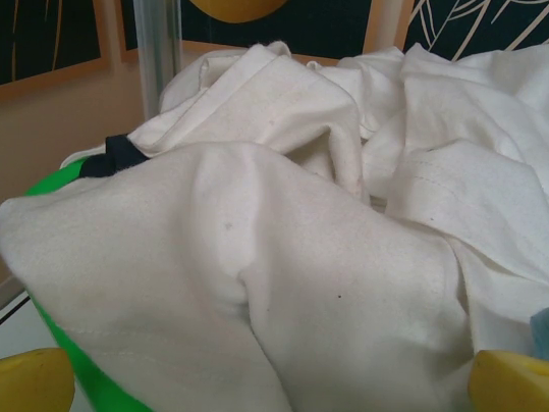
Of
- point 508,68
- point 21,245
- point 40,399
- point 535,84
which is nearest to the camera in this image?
point 40,399

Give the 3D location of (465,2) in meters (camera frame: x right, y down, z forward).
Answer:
(0.185, -0.197, 0.400)

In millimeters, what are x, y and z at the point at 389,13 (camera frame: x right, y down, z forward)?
(118, -196, 421)

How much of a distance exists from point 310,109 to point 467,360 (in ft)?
0.366

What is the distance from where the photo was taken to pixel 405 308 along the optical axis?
0.361 feet

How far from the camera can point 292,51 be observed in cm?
46.3

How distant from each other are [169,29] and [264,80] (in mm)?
348

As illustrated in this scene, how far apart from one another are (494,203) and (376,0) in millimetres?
351

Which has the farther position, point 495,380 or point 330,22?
point 330,22

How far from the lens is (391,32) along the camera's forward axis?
0.428 meters

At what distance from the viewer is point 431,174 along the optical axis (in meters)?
0.140

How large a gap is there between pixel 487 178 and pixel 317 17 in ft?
1.176

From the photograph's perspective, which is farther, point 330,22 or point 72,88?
point 330,22

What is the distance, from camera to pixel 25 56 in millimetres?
323

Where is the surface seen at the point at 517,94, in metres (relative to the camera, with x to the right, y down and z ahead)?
(0.128, -0.059, 0.216)

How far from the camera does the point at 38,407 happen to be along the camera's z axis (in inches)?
3.11

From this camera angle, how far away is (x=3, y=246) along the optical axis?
0.101m

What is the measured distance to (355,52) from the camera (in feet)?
1.463

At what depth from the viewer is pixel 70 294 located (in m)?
0.100

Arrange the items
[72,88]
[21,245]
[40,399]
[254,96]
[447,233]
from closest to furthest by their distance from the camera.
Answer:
[40,399] → [21,245] → [447,233] → [254,96] → [72,88]

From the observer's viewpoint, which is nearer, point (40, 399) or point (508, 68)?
point (40, 399)

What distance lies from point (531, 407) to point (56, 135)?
1.286 ft
